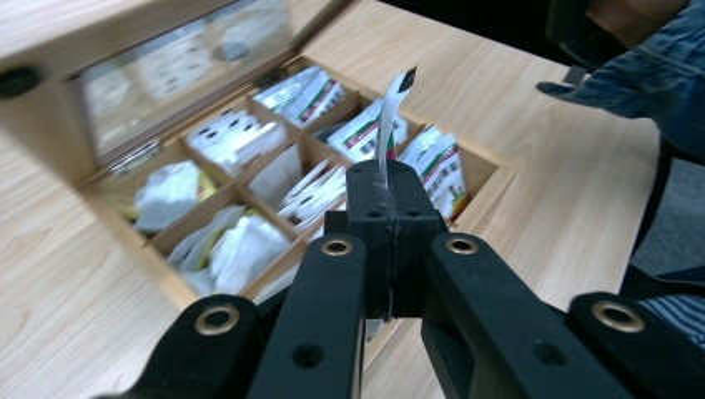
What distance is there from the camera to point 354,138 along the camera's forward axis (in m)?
0.28

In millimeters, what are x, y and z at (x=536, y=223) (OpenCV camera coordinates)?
(167, 22, 328)

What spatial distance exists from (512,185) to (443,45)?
0.846ft

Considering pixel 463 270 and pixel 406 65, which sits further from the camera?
pixel 406 65

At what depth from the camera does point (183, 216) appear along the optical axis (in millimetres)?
237

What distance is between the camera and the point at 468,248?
7.8 cm

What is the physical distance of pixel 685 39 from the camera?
23.4 cm

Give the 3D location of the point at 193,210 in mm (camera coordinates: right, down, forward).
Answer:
(-106, 7, 240)

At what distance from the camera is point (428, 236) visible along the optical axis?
8.8cm

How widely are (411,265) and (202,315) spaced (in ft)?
0.16

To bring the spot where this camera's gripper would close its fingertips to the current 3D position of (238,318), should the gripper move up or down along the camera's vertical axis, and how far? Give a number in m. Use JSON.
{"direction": "down", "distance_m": 0.018}

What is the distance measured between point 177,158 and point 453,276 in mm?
273

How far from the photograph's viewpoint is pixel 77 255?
11.72 inches

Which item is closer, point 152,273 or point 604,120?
point 152,273

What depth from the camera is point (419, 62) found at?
18.97 inches

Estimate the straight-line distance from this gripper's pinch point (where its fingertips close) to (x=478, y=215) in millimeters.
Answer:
152

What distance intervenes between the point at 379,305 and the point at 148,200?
230mm

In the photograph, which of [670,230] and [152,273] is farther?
[670,230]

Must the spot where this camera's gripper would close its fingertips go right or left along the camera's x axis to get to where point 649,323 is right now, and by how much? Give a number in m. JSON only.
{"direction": "right", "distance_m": 0.038}

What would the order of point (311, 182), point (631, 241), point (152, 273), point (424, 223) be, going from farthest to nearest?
1. point (631, 241)
2. point (311, 182)
3. point (152, 273)
4. point (424, 223)

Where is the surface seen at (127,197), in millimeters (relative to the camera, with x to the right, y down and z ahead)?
(-166, -2, 264)

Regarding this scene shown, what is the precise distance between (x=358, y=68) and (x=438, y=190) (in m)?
0.26

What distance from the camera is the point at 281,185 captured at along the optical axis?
0.29 metres

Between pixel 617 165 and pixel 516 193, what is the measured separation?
0.12m

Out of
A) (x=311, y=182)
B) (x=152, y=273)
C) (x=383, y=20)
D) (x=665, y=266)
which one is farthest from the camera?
(x=665, y=266)

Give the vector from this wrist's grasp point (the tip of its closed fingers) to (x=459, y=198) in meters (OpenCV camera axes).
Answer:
(0.077, -0.003, 0.183)

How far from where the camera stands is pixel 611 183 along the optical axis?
1.172ft
